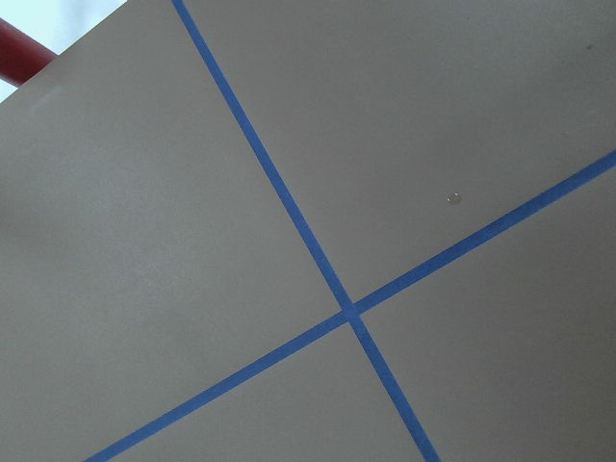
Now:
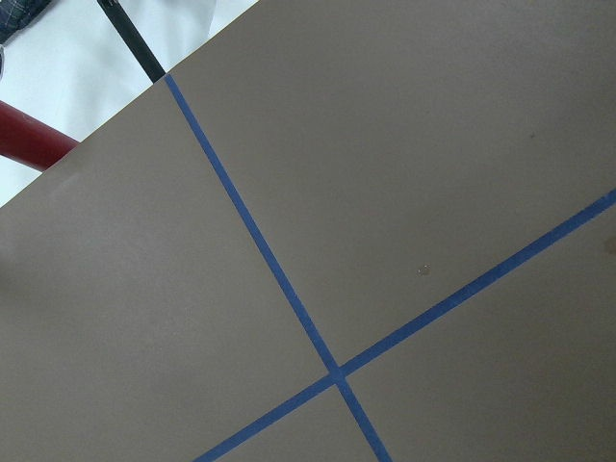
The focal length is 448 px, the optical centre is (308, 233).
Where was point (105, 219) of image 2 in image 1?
[91, 138]
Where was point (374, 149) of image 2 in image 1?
[403, 60]
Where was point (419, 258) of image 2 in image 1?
[449, 185]
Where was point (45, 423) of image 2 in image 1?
[26, 359]
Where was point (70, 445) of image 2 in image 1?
[54, 381]
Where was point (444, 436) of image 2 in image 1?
[469, 380]
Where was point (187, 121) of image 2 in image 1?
[185, 27]
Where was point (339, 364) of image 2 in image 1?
[353, 300]
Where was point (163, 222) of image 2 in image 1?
[156, 142]
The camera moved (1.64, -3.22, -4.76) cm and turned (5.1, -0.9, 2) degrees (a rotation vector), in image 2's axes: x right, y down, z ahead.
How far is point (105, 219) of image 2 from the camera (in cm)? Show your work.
In image 1: (91, 138)
Lens distortion: small
Without the rotation = (91, 138) rotated by (-5.1, 0.9, -2) degrees = (100, 187)
Disparity in y = 187 - 219 = -32 px
Pixels from centre = 187 - 233 = -46 px
Depth = (focal length * move down - pixels from centre * move ahead) / disparity = (448 * (-3.22) - (-46) * (-4.76)) / (-32) = (-1442.56 - 218.96) / (-32) = -1661.52 / (-32) = 51.9 cm
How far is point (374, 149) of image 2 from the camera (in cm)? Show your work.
In image 1: (403, 60)
Lens distortion: small
Without the rotation = (403, 60) rotated by (-5.1, 0.9, -2) degrees = (402, 101)
Disparity in y = 101 - 149 = -48 px
Pixels from centre = 101 - 233 = -132 px
Depth = (focal length * move down - pixels from centre * move ahead) / disparity = (448 * (-3.22) - (-132) * (-4.76)) / (-48) = (-1442.56 - 628.32) / (-48) = -2070.88 / (-48) = 43.1 cm
